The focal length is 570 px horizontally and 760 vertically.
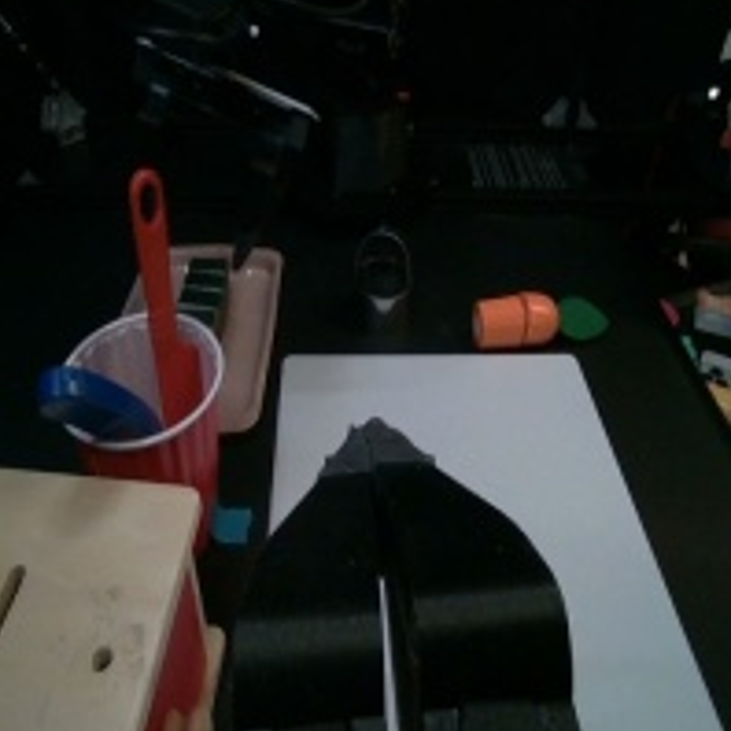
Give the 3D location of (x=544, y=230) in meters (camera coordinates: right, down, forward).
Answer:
(0.230, -0.130, 0.733)

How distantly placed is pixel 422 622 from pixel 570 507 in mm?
406

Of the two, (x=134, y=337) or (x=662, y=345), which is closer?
(x=134, y=337)

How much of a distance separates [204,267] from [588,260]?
1.469 feet

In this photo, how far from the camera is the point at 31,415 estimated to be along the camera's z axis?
500 millimetres

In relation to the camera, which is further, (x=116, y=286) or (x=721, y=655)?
(x=116, y=286)

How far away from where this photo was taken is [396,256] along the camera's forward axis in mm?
595

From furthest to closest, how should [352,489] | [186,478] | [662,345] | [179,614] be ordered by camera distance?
[662,345] → [186,478] → [179,614] → [352,489]

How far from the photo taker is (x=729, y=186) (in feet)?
2.586

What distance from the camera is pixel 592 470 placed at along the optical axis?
1.555ft

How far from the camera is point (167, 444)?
31.6 cm

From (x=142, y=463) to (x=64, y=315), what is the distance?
354 millimetres

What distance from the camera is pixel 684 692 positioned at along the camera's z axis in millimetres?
358

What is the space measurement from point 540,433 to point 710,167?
535 mm

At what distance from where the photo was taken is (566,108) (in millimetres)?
951

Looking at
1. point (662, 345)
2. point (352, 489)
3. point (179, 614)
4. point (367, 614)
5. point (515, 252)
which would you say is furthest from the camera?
point (515, 252)

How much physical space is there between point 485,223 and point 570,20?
1.126 feet

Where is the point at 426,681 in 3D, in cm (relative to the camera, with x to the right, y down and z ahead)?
(0.8, 3.0, 7.3)

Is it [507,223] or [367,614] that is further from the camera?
[507,223]

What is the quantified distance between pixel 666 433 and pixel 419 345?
0.763 ft

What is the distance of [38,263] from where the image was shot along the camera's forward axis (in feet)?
2.173

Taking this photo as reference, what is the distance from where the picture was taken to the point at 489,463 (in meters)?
0.477

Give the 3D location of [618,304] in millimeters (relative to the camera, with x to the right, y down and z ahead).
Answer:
(279, -51, 631)
